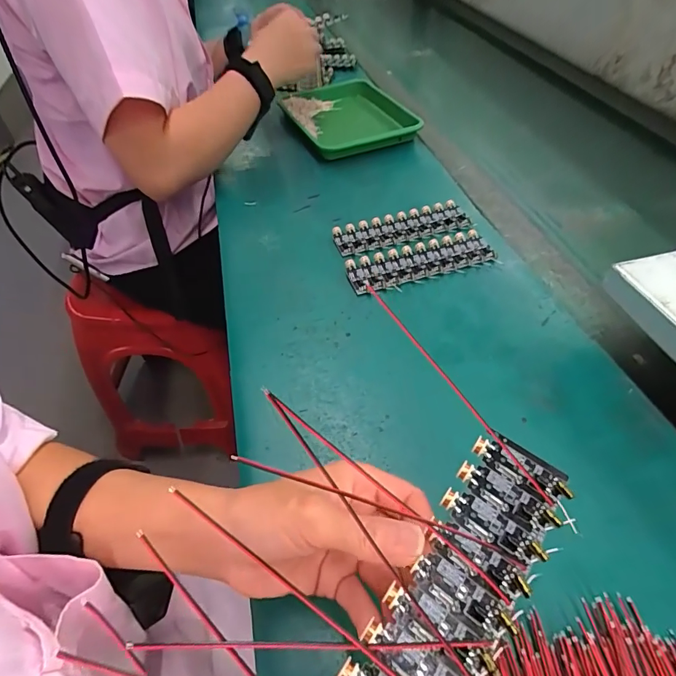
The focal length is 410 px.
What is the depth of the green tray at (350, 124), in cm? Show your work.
Endpoints: (278, 95), (422, 125)
Physical size ~ 23.0 cm
Apparent size = sqrt((422 - 278)**2 + (125 - 95)**2) = 147 px
Distance = focal length * physical size / apparent size = 410 * 23.0 / 147 = 64.1 cm
